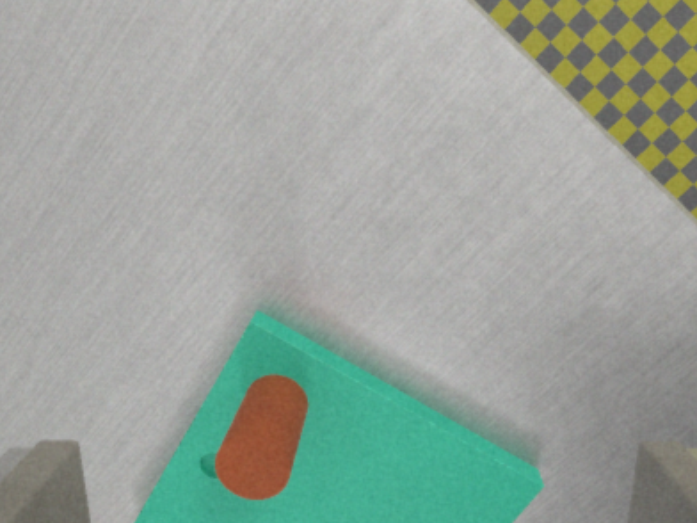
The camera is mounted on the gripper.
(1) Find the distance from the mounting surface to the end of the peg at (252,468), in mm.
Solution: about 42 millimeters
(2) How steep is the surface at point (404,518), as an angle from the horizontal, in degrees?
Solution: about 0°
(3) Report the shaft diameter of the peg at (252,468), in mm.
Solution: about 26 millimeters
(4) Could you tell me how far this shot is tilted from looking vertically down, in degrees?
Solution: about 17°
